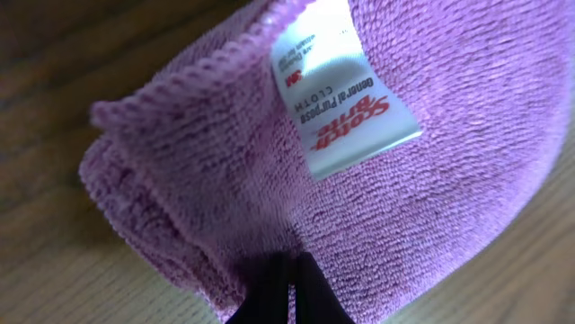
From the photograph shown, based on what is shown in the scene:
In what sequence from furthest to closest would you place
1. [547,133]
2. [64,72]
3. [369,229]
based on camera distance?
[547,133]
[369,229]
[64,72]

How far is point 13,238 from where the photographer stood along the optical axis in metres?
0.097

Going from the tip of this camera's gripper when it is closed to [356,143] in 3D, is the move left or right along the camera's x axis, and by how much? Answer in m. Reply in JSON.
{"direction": "right", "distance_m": 0.020}

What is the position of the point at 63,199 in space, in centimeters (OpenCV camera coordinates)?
(-7.7, 1.3, 9.9)

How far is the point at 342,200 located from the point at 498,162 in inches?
3.16

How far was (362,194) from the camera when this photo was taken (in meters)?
0.120

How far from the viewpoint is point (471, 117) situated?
0.130 meters

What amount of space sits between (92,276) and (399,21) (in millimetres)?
148

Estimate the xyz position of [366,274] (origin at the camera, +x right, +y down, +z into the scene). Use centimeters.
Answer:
(3.2, 4.6, 12.1)

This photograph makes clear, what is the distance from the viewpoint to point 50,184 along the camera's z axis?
9.7cm

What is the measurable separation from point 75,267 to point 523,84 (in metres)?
0.203

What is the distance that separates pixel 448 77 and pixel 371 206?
64mm

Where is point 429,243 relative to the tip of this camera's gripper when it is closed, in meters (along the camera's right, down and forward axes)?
(0.063, 0.002, 0.033)

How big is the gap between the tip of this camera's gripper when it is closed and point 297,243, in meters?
0.021

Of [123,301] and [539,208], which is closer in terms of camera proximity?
[123,301]

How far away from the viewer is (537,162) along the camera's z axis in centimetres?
14.5

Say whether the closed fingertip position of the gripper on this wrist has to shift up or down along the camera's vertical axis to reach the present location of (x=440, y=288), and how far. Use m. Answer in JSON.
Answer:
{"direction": "down", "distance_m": 0.031}

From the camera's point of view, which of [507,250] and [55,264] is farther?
[507,250]

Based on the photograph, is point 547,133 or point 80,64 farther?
point 547,133

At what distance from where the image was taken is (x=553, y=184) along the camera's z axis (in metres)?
0.156

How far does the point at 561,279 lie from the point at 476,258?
2.63 inches

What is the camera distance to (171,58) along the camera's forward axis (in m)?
0.100

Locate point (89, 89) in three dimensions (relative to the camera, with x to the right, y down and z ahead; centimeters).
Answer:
(-6.6, -2.4, 9.6)

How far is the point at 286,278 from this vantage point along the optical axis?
0.079 m

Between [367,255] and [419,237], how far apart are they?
2.5 centimetres

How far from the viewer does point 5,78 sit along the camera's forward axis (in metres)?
0.090

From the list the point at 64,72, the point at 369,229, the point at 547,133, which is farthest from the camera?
the point at 547,133
